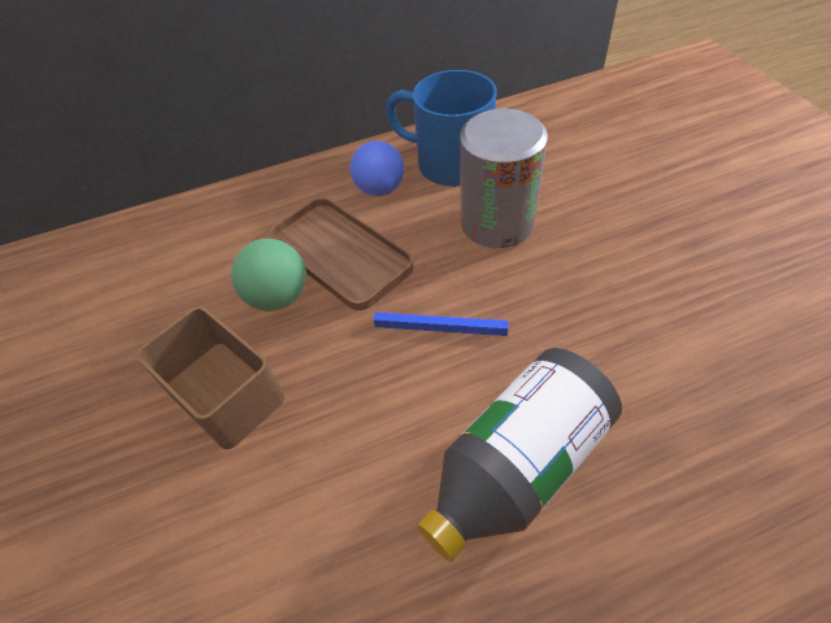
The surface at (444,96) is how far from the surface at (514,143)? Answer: 0.18 m
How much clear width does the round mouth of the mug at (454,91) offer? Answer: 0.08 m
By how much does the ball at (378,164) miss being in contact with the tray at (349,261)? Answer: 0.03 m
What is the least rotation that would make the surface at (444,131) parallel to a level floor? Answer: 90 degrees
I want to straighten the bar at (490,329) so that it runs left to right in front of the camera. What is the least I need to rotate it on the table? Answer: 8 degrees
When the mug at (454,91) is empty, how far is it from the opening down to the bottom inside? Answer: 0.08 m
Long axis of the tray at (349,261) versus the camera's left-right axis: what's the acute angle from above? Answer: 44 degrees
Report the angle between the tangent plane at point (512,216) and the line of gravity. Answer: 0 degrees
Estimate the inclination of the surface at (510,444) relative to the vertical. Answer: 88 degrees
